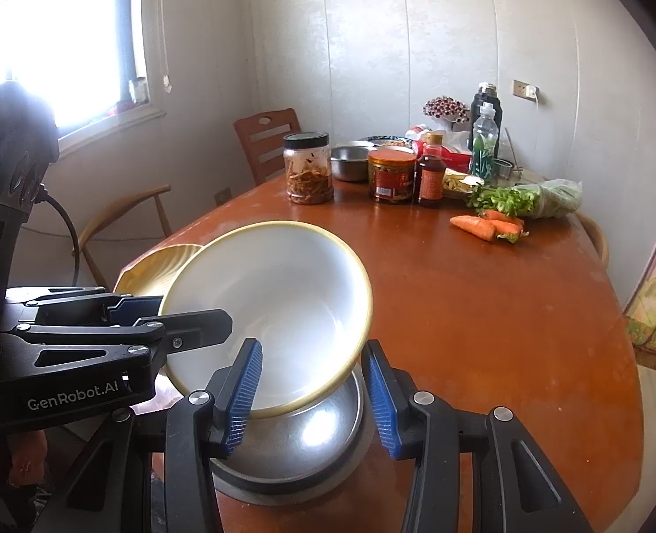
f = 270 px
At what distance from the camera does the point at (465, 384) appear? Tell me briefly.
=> The point at (465, 384) appears at a camera distance of 22.4 cm.
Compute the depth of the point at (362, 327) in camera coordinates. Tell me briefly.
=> The z-distance from the camera to the point at (362, 327) is 11.6 cm.
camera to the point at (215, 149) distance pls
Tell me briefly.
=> In this image, the depth of the point at (215, 149) is roughly 124.6 cm.
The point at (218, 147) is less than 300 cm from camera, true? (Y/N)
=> Y
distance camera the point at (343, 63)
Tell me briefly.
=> In camera coordinates, the point at (343, 63) has a depth of 106.3 cm.
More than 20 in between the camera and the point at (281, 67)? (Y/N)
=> Y
